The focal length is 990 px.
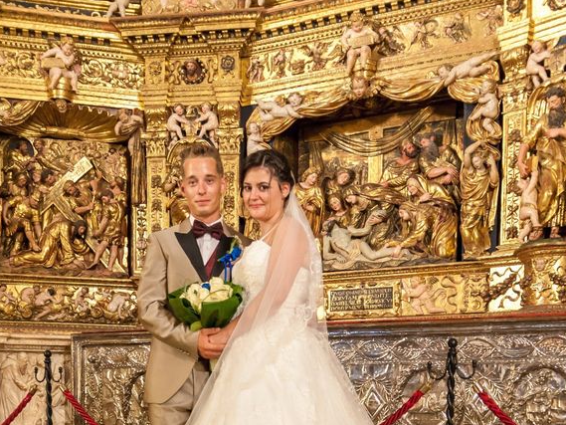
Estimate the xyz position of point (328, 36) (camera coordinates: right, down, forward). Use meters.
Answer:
(0.57, -2.19, 12.32)

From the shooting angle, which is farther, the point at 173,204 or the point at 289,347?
the point at 173,204

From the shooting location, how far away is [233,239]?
16.4 ft

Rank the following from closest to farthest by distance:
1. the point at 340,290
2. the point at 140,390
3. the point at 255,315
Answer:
the point at 255,315 → the point at 140,390 → the point at 340,290

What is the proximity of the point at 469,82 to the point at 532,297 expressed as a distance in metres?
2.75

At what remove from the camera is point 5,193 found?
41.6 feet

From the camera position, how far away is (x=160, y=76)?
1318 centimetres

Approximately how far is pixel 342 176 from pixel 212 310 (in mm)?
7884

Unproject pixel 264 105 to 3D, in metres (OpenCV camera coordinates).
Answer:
(-0.24, -1.38, 12.71)

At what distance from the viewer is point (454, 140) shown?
1168 centimetres

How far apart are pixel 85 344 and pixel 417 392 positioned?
525cm

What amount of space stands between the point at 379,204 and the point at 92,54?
14.4ft

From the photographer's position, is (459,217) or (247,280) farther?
(459,217)

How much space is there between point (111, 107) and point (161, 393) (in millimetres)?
8866

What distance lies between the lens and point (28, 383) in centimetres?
1141

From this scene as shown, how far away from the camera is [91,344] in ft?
33.2

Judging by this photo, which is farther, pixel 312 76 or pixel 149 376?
pixel 312 76

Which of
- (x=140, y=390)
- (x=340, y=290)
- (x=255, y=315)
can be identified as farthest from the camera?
(x=340, y=290)

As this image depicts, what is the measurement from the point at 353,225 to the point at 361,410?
23.8ft

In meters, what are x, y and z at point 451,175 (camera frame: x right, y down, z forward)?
(1.93, -0.42, 11.37)

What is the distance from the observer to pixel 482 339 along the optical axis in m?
7.60

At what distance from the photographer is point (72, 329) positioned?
12.3 meters

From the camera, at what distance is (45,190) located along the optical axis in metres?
12.9
